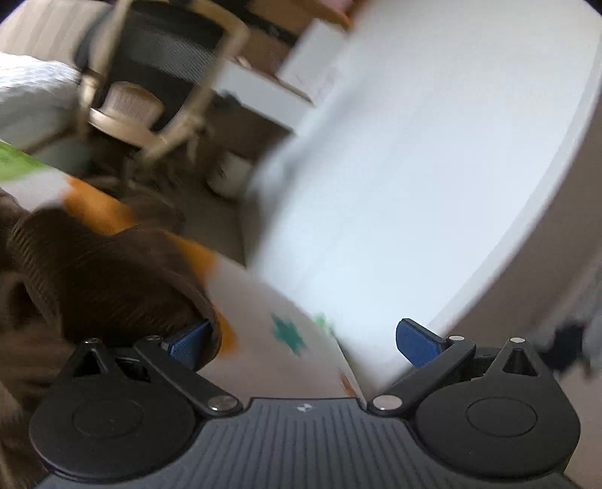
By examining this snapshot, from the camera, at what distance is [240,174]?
164.2 centimetres

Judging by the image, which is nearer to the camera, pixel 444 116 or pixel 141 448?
pixel 141 448

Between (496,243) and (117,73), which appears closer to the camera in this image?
(496,243)

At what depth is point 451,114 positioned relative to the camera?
0.58 meters

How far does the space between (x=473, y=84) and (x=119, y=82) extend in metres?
1.05

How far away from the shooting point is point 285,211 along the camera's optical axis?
1.12 metres

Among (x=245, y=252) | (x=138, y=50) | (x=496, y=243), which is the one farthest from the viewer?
(x=245, y=252)

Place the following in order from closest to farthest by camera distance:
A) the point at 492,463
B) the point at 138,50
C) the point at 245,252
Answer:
the point at 492,463
the point at 138,50
the point at 245,252

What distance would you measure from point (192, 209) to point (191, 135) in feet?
2.03

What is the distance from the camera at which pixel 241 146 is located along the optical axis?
5.185 ft

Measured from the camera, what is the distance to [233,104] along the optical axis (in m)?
0.90

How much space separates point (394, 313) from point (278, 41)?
158.9cm

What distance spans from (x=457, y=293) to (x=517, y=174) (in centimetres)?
27.5

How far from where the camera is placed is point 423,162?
0.63 m

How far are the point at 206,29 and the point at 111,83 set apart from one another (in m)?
0.37

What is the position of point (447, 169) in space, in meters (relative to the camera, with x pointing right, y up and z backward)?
(0.330, 0.203, -0.572)

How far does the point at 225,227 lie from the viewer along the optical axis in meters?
1.44

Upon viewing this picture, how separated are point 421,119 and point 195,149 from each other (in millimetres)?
752

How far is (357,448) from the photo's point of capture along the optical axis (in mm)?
43

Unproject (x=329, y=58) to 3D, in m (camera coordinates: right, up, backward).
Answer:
(0.127, 1.028, -1.190)

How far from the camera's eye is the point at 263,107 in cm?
117.3

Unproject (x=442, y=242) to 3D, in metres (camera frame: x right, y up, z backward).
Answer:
(0.296, 0.033, -0.556)

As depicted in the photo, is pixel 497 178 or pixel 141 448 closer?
pixel 141 448
